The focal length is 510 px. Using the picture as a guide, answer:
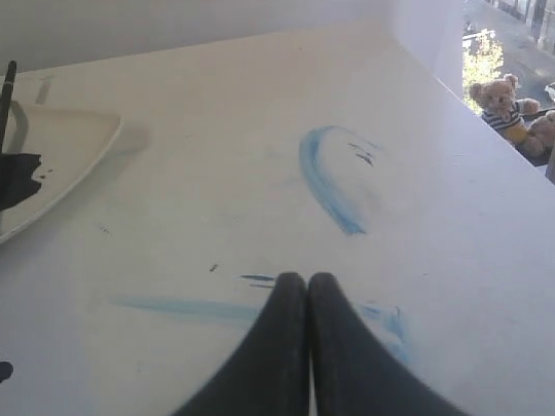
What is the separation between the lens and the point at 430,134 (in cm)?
45.2

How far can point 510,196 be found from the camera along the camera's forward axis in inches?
14.76

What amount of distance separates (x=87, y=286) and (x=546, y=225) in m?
0.316

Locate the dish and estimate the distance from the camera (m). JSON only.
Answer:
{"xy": [66, 144], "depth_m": 0.496}

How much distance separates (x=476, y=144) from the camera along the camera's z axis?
1.416ft

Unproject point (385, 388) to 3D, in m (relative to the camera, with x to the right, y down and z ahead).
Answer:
(0.015, 0.025, 0.073)

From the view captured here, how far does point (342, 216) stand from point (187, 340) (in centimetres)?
14.3

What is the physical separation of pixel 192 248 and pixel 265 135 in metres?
0.157

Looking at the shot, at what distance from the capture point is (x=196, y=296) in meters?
0.335

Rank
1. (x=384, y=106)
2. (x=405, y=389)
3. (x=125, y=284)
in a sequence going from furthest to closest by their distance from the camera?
1. (x=384, y=106)
2. (x=125, y=284)
3. (x=405, y=389)

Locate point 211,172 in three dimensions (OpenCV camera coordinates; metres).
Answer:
(-0.058, -0.031, 0.442)

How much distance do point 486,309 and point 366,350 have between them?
0.245 meters

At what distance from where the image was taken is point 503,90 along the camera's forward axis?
1360 mm

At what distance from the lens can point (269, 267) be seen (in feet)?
1.137

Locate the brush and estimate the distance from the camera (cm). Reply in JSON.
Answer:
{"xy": [0, 113], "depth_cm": 54.5}

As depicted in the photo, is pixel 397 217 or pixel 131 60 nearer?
pixel 397 217

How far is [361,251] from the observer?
349mm

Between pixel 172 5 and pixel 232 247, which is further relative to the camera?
pixel 172 5

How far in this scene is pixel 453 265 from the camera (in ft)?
1.082
